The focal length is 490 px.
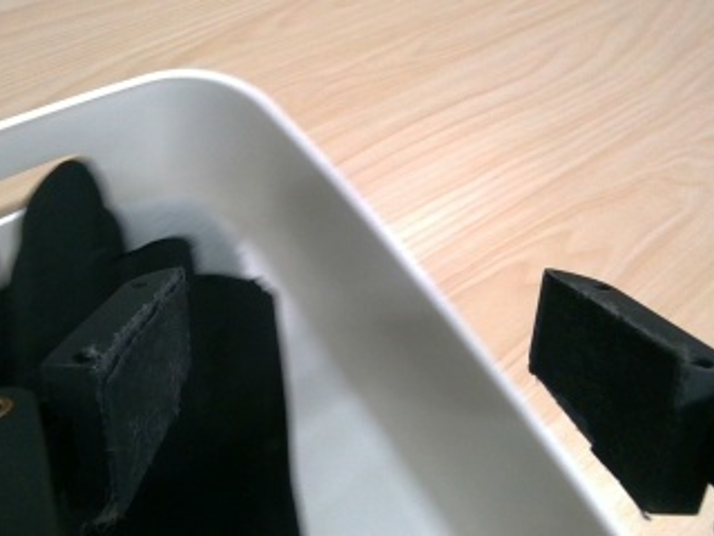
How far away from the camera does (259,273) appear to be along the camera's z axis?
9.60 inches

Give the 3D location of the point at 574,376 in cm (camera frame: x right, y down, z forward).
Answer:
(3.9, 2.0, 9.0)

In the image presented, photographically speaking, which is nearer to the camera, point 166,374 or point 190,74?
point 166,374

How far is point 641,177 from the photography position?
0.330 metres

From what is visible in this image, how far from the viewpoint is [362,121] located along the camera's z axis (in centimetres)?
30.7

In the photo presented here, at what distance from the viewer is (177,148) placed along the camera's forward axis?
0.205 meters

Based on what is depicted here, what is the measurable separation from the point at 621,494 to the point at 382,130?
232 millimetres

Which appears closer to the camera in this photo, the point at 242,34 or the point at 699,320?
the point at 699,320

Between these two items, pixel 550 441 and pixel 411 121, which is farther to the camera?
pixel 411 121

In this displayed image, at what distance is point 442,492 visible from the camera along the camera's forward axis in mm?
207

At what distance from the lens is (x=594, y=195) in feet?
1.035

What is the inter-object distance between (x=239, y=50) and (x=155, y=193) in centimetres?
14.6

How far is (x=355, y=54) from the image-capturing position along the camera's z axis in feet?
1.095

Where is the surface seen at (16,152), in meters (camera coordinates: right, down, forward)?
(-0.123, -0.041, 0.164)

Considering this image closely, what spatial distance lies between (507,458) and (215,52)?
290 mm

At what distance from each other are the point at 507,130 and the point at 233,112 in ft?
0.670

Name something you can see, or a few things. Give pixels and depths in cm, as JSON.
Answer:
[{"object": "black glove", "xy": [228, 380], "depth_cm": 20.7}]

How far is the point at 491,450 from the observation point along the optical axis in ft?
0.547
